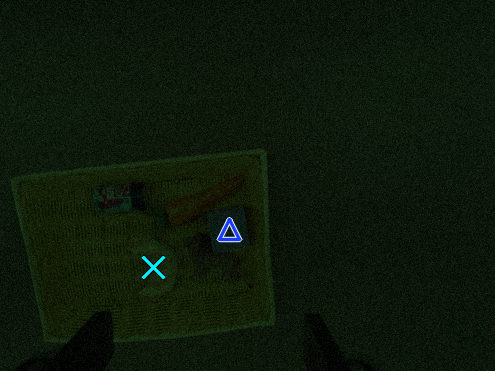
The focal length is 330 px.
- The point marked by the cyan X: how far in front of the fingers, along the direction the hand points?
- 37.0 centimeters
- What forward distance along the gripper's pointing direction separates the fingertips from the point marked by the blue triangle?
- 34.9 centimeters
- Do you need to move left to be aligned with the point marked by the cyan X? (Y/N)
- Y
